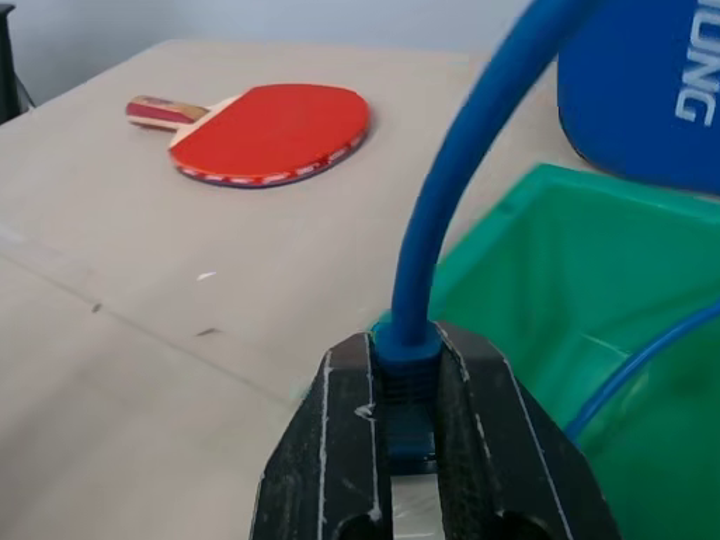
camera to point x=581, y=333 distance pls
Measure in mm.
216

Is point x=375, y=351 further away from the camera than point x=261, y=177? Return a boolean.
false

How much more depth does point x=253, y=215 have than point x=14, y=411, in mm?
101

Is the distance from the camera to point x=83, y=299 greater than the distance to point x=552, y=267? Return a boolean.
true

